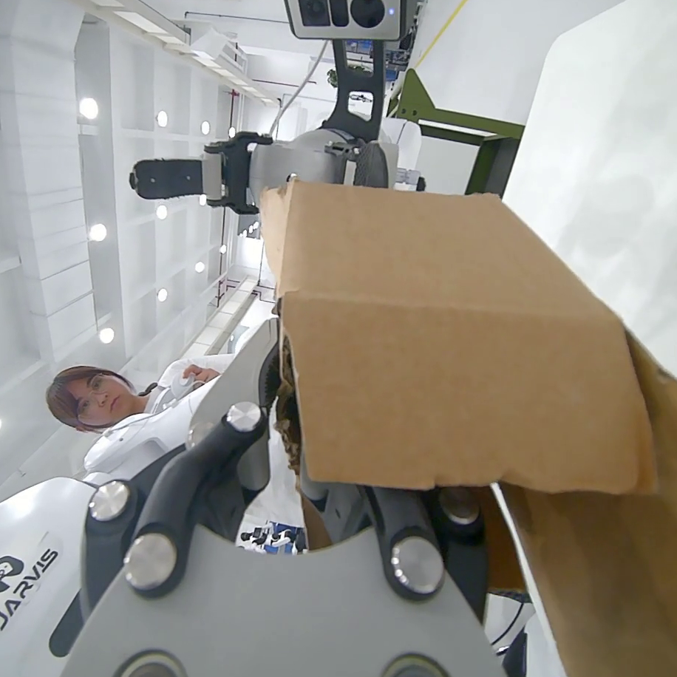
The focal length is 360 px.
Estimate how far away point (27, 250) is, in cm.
383.9
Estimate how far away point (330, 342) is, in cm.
7.0
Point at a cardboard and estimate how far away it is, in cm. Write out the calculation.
Pixel: (451, 353)
Opposite edges: (285, 333), (625, 341)
Size in the image = sqrt((625 - 285)^2 + (341 - 333)^2) = 340 px
True size: about 6.6 cm
Depth = focal length * true size / size in the image = 360 * 6.6 / 340 = 7.0 cm
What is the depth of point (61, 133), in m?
3.861
